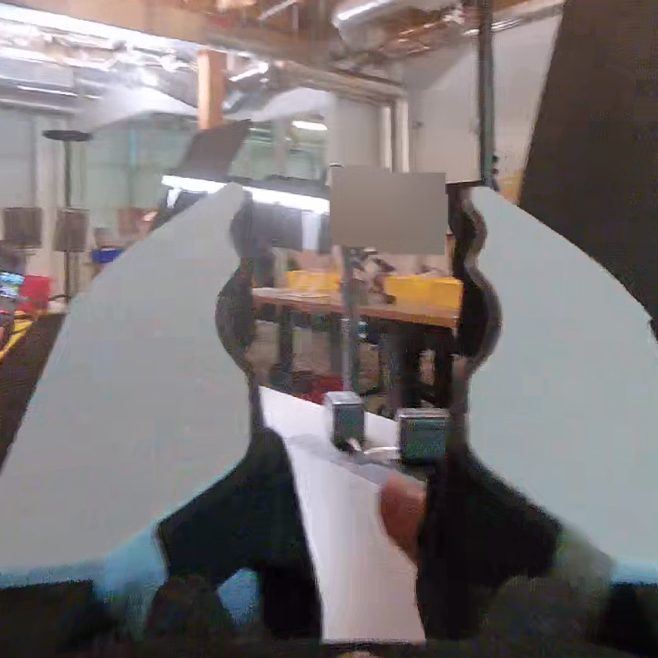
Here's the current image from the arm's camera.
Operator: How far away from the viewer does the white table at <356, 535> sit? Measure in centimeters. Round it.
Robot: 68 cm.
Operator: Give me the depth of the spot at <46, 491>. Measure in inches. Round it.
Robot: 3 in.
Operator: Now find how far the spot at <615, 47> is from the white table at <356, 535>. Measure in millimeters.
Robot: 572 mm.
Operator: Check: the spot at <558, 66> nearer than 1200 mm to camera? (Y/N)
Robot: Y.
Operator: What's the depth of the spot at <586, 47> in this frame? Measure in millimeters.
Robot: 699 mm.
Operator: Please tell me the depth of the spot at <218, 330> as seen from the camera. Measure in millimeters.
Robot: 92 mm.
